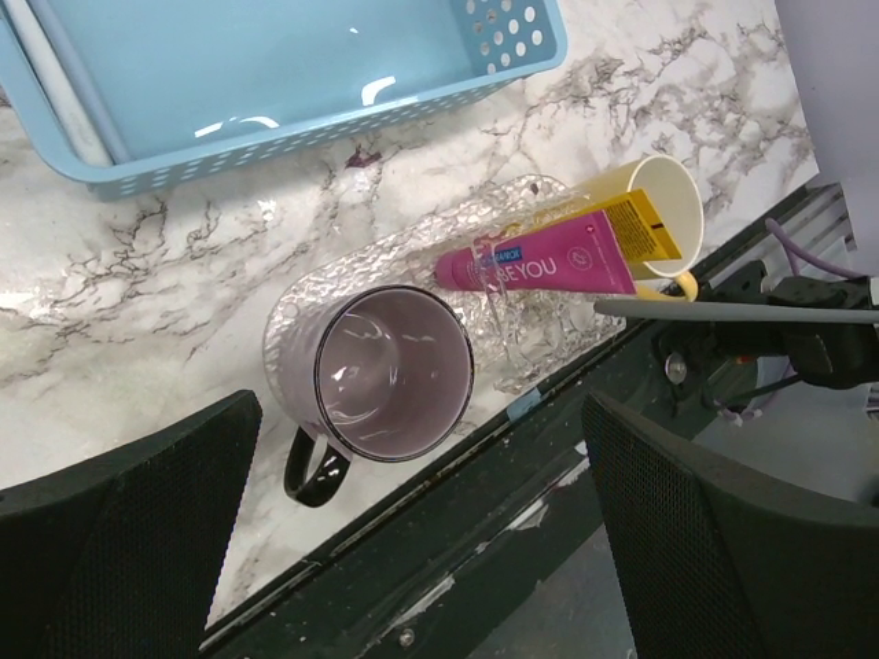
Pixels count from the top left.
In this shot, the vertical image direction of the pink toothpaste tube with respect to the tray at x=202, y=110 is down.
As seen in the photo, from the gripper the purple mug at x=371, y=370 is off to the left.
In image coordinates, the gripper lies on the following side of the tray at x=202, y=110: right.
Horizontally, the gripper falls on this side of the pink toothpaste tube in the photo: left
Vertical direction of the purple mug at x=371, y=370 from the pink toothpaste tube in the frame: down
